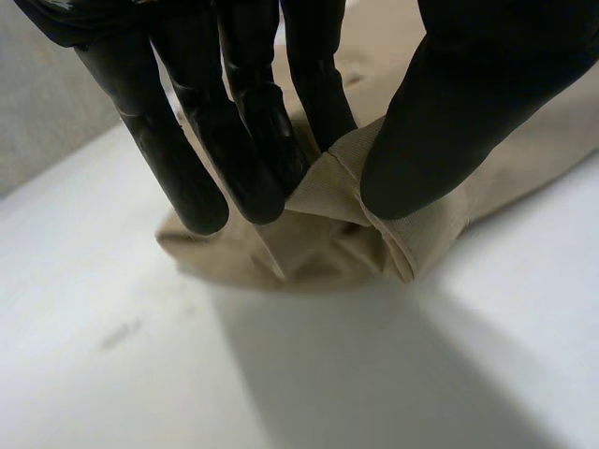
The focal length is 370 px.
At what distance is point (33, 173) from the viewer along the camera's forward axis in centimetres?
65.5

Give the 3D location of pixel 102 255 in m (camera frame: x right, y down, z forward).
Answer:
(-0.162, 0.023, 0.299)

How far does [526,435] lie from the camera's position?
11.7cm

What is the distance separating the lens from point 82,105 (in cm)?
64.1

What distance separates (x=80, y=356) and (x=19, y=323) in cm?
9.8

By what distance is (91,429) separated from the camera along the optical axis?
0.17 metres

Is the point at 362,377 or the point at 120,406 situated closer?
the point at 362,377

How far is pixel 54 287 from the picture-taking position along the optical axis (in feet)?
0.96

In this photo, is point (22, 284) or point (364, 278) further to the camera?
point (22, 284)

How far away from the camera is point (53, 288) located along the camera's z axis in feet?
0.96

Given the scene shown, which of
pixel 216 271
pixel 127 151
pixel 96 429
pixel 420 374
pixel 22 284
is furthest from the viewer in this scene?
pixel 127 151

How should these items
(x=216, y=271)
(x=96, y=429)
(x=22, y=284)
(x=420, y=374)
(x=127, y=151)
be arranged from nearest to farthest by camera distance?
(x=420, y=374), (x=96, y=429), (x=216, y=271), (x=22, y=284), (x=127, y=151)

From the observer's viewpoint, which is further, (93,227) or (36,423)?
(93,227)

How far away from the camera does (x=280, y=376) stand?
15.8 centimetres

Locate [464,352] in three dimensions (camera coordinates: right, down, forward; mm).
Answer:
(63, 48, 140)

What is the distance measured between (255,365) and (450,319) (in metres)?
0.09

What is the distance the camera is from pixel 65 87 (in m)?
0.62

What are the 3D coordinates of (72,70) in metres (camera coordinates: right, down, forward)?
(-0.384, -0.265, 0.614)

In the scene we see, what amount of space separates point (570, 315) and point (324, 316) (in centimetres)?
9.7

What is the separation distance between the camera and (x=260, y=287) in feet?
0.64

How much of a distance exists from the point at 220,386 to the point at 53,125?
664 mm

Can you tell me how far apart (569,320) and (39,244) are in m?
0.45

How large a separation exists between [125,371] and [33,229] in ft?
1.10
